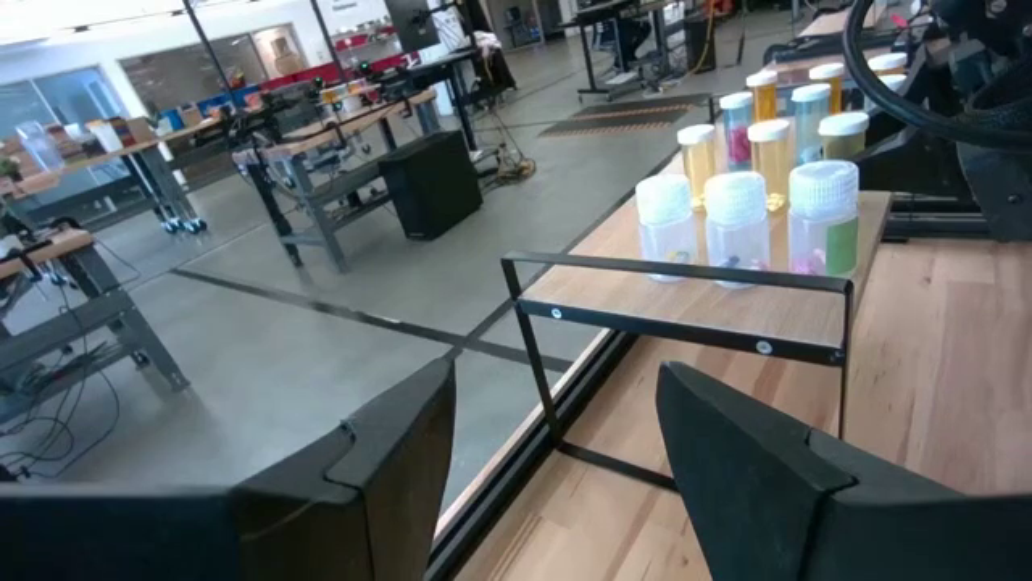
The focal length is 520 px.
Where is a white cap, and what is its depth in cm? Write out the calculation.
Position in the image: (736, 191)
Opposite edges: (705, 197), (765, 197)
Apparent size = 765 - 705 = 60 px
True size ≈ 3.1 cm
Distance from the camera = focal length × true size / apparent size = 520 × 3.1 / 60 = 26.9 cm
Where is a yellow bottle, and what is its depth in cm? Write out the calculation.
Position in the image: (768, 134)
Opposite edges: (768, 122), (773, 210)
Apparent size = √((773 - 768)² + (210 - 122)²) = 88 px
True size ≈ 6.1 cm
Distance from the camera = focal length × true size / apparent size = 520 × 6.1 / 88 = 36.0 cm
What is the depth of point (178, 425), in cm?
213.9
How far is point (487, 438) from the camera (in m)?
1.68
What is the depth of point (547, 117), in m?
5.00
